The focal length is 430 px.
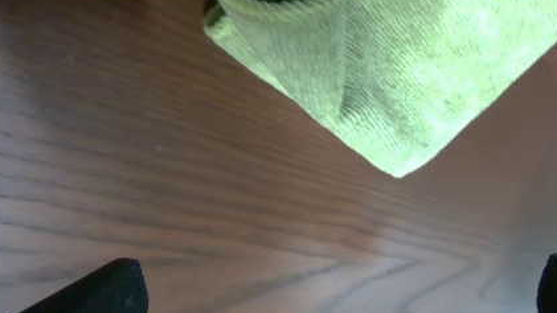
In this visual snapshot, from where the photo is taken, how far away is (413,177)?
0.890ft

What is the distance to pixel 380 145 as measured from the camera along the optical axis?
0.188 metres

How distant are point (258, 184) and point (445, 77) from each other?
100 millimetres

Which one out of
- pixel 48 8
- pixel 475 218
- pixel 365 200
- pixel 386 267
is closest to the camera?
pixel 48 8

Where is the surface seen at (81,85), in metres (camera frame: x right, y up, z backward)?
(-0.064, 0.024, -0.147)

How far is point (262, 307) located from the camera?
25.0 centimetres

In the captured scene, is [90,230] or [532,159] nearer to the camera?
[90,230]

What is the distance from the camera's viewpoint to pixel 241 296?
23.6cm

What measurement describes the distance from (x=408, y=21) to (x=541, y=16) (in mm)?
58

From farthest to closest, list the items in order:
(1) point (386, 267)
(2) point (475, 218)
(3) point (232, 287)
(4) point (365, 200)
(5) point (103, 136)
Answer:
(2) point (475, 218), (1) point (386, 267), (4) point (365, 200), (3) point (232, 287), (5) point (103, 136)

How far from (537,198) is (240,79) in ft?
1.207

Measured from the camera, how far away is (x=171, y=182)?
18.2cm

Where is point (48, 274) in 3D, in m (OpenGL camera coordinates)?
(-0.084, -0.043, -0.174)

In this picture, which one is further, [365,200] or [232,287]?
[365,200]

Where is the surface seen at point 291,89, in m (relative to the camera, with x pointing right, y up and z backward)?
(0.005, 0.022, -0.137)

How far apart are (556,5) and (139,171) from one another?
178mm

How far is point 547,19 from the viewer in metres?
0.163

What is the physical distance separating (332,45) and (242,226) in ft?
0.383

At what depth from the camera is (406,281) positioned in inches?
12.99

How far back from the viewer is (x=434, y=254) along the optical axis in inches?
13.18

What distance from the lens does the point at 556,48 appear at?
0.297 metres

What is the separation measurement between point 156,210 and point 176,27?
0.076 metres

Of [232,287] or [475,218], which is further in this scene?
[475,218]
